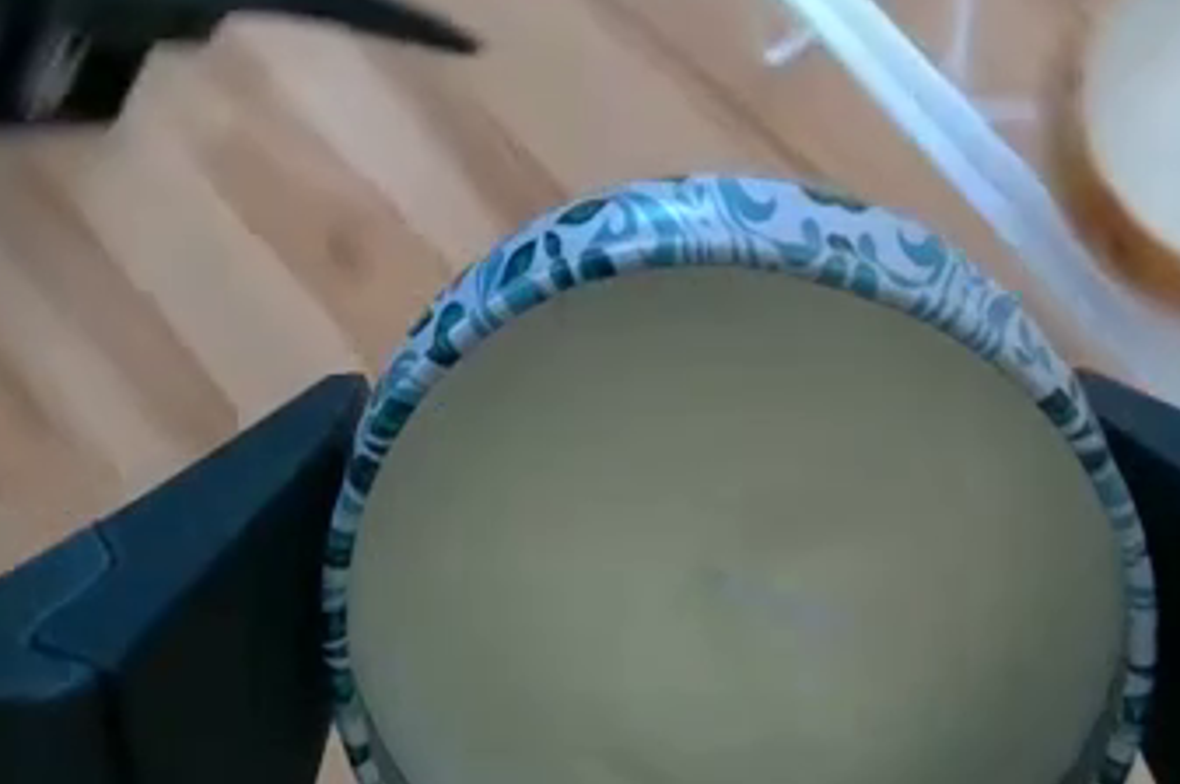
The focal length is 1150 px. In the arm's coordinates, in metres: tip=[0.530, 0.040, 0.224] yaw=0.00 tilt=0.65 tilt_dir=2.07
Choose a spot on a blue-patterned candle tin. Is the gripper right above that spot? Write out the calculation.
Blue-patterned candle tin: pixel (737, 547)
Spot straight below the gripper: (732, 441)
Offset right in the image ≈ 0.006 m
Offset up in the image ≈ -0.008 m
Image right, in the arm's axes = (cos(yaw), sin(yaw)) = (cos(0.00), sin(0.00)) = (1.000, 0.000)
Image up, in the arm's axes = (-sin(yaw), cos(yaw)) = (0.000, 1.000)
Move = offset right × image right + offset up × image up = 0.006 × (1.000, 0.000) + (-0.008) × (0.000, 1.000) = (0.006, -0.008) m
Goal = tip + move = (0.530, 0.040) + (0.006, -0.008) = (0.536, 0.032) m
Distance to move = √(0.006² + (-0.008)²) = 0.010 m
Lined up (within 0.02 m)? 0.010 < 0.02, so yes
